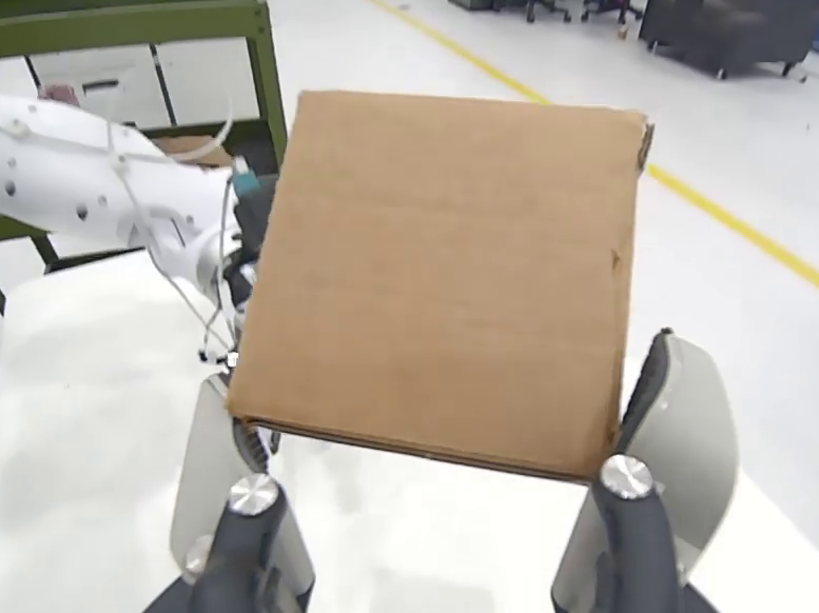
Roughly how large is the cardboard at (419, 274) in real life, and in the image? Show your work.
Physical size ≈ 8.1 cm
Endpoints: (262, 257), (628, 298)
Size in pixels = √((628 - 262)² + (298 - 257)²) = 368 px
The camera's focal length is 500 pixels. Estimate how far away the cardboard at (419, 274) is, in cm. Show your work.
Depth = focal length × physical size / size in pixels = 500 × 8.1 / 368 = 11.0 cm
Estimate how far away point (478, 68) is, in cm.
271.3
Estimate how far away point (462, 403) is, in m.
0.103
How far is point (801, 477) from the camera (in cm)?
113.1
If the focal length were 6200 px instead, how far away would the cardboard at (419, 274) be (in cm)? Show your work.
Depth = focal length × physical size / size in pixels = 6200 × 8.1 / 368 = 136.5 cm
